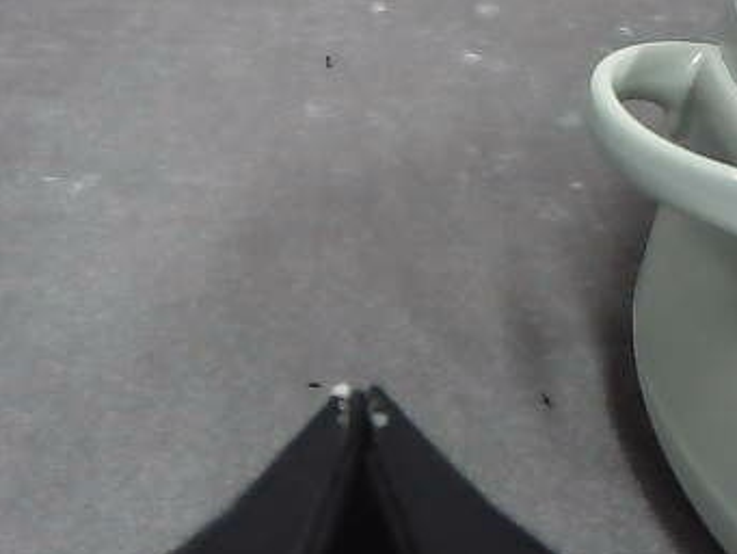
Operator: At what distance from the camera does pixel [511, 107] appear, in cm?
Robot: about 45.6 centimeters
Operator: What's the depth of pixel [645, 11] in this frame, in cm?
Robot: about 55.4 centimeters
Operator: Estimate the distance that separates pixel [256, 137] and pixel [565, 258]. Give it in cm.
Robot: about 15.1 centimeters
Operator: Say how much deeper pixel [565, 258] sits than pixel [342, 399]. Give it in cm.
Robot: about 23.5 centimeters
Operator: distance from camera to pixel [418, 204], in cm?
Robot: about 39.0 centimeters
Operator: How far back from the lens is pixel [256, 137], in cm?
Robot: about 43.1 centimeters
Operator: Between pixel [645, 11] and pixel [511, 107], what's the distance, in cm?
Robot: about 15.1 centimeters
Operator: Say the depth of pixel [409, 219]. Give it in cm.
Robot: about 38.0 centimeters
